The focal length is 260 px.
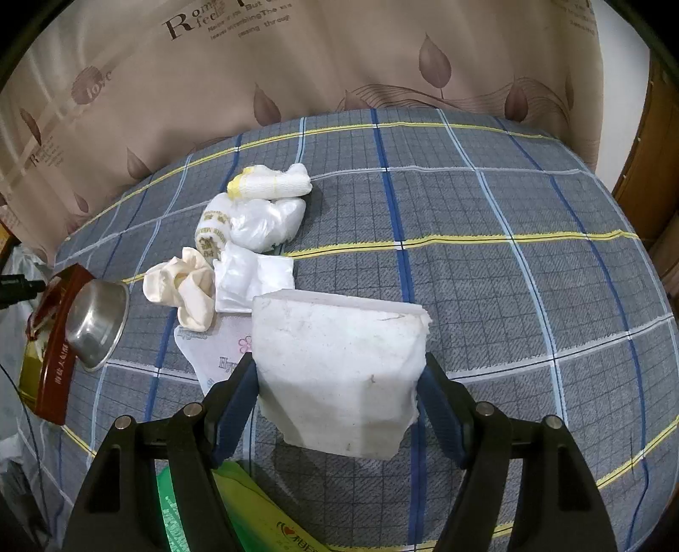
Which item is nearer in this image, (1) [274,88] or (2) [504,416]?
(2) [504,416]

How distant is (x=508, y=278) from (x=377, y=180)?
0.532 ft

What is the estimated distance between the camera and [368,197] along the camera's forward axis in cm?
24.3

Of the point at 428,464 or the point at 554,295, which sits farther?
the point at 554,295

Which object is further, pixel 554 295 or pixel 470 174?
pixel 470 174

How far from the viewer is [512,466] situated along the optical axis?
10.5 centimetres

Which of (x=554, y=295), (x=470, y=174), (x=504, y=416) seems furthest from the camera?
(x=470, y=174)

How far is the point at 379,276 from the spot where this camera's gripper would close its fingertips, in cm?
8.5

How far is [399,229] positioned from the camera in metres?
0.216

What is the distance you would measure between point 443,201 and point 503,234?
6.5 centimetres

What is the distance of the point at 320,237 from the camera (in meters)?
0.225

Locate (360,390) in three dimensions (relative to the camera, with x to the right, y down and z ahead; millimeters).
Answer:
(9, 39, 95)

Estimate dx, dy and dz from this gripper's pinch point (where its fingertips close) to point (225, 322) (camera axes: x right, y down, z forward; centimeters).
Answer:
(-8.1, -1.2, 4.4)

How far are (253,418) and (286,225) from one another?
151mm

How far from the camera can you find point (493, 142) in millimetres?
272

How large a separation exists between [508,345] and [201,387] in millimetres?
219

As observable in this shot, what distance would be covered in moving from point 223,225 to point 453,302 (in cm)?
18.0

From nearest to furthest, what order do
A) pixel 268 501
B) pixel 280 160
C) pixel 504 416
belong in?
pixel 504 416
pixel 268 501
pixel 280 160

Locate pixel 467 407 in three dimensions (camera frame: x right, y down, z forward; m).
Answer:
(0.042, 0.038, 0.071)

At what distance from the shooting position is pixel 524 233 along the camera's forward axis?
0.626ft

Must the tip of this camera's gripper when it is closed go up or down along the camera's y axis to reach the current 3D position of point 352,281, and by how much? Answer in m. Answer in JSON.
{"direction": "up", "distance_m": 0.042}

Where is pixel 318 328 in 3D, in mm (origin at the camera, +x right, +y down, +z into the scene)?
(-7, 15, 98)

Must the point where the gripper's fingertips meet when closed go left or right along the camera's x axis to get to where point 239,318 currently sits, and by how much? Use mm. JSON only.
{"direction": "left", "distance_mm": 70}

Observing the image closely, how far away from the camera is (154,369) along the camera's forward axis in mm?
183

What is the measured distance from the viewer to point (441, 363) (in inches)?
5.99

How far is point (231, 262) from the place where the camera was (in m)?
0.174

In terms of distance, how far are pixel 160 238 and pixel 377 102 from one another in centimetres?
37.2
